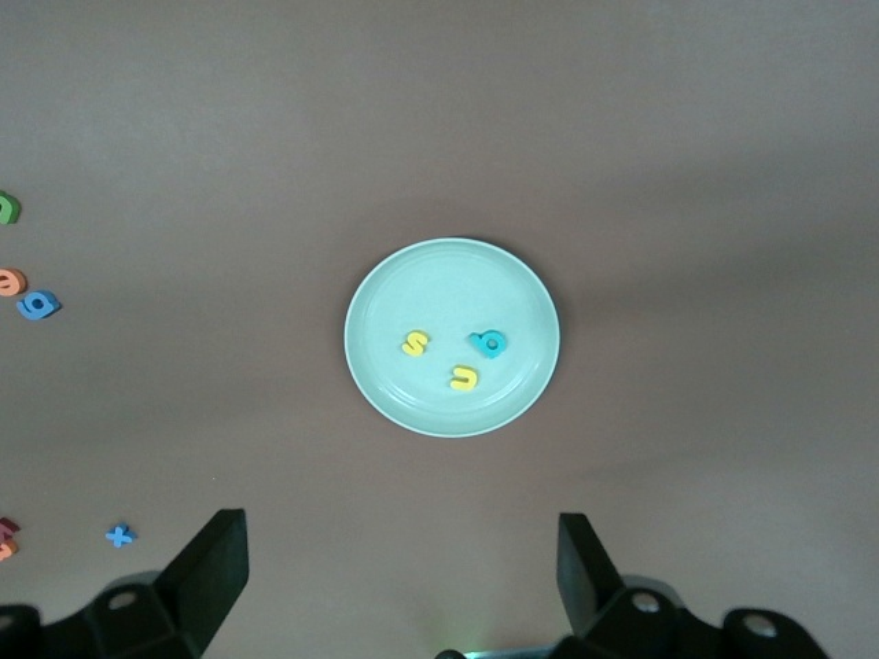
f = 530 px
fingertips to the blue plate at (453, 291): 35 centimetres
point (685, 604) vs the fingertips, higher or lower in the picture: lower
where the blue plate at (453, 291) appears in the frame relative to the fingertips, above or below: above
